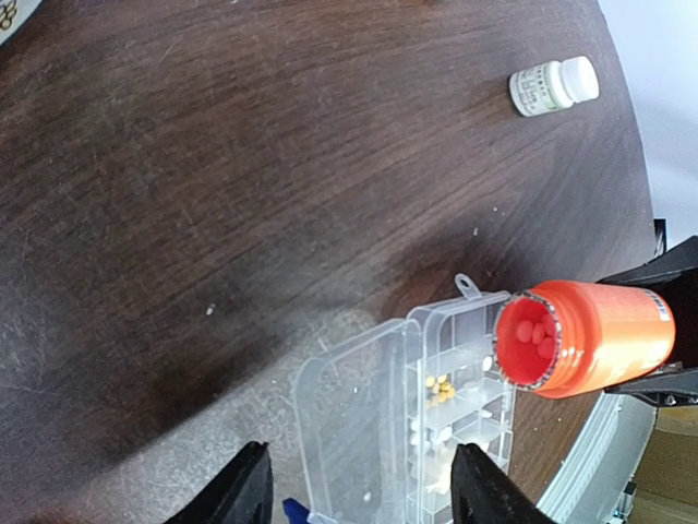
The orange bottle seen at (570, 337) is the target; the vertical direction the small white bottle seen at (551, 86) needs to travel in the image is down.
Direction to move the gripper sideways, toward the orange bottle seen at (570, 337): right.
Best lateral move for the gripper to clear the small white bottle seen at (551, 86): left.
